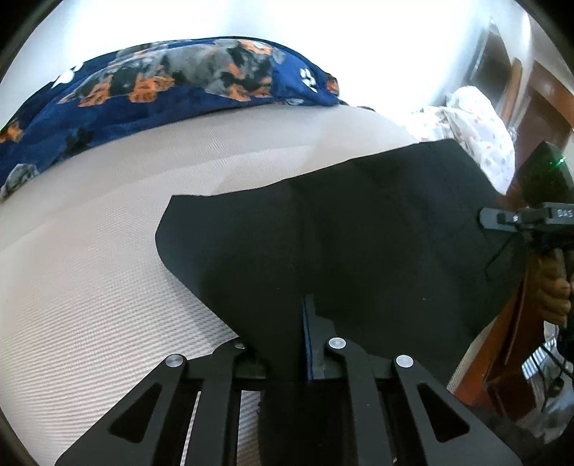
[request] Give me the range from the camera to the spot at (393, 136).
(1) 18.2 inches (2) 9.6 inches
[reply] 1
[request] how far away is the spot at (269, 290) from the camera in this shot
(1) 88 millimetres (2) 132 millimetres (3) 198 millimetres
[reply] 2
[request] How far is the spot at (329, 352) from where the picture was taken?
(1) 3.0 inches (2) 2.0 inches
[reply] 1
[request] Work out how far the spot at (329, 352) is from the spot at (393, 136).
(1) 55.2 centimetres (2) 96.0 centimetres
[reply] 1
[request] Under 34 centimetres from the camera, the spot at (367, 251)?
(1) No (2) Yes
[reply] 2
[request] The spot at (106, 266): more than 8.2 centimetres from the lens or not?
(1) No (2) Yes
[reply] 2
